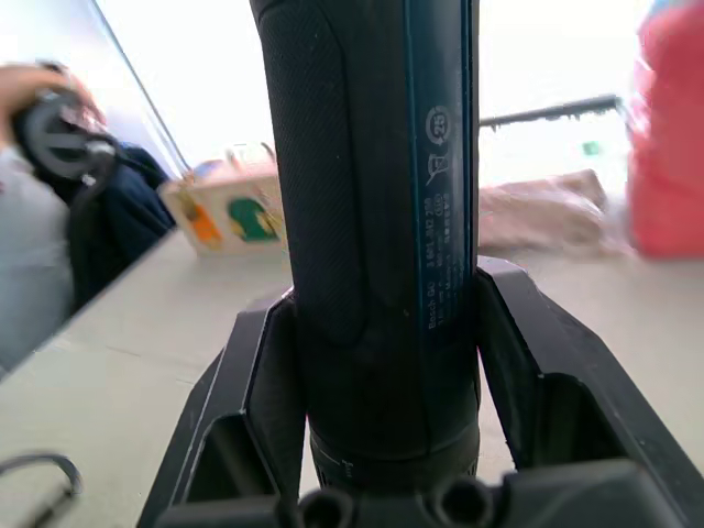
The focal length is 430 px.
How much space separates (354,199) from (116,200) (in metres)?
0.897

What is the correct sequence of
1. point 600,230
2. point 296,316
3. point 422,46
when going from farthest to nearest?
1. point 600,230
2. point 296,316
3. point 422,46

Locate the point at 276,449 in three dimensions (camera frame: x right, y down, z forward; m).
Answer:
(-0.012, 0.029, 0.066)

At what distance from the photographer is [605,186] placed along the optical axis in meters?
0.468

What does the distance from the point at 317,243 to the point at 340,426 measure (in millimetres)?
37

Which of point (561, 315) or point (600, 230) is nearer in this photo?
point (561, 315)

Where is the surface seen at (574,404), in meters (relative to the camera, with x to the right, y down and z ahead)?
(0.031, 0.020, 0.058)

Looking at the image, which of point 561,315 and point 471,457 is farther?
point 471,457

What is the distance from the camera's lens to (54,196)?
803 millimetres

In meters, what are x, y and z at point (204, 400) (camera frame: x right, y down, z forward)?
(-0.022, 0.021, 0.063)

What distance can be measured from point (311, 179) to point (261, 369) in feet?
0.102

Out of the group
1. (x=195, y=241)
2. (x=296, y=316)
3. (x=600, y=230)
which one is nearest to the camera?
(x=296, y=316)

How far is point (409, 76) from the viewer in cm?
6.2

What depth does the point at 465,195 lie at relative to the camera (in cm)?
7.1

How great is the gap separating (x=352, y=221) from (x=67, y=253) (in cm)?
91.4

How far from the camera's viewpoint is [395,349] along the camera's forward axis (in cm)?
7.4

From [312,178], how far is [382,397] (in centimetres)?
4.1

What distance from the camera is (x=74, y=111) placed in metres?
0.859

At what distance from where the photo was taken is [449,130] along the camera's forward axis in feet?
0.217

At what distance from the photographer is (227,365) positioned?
68mm

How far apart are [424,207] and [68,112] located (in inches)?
40.22

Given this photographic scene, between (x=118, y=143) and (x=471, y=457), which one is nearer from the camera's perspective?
(x=471, y=457)

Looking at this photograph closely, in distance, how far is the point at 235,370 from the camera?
6.6 cm
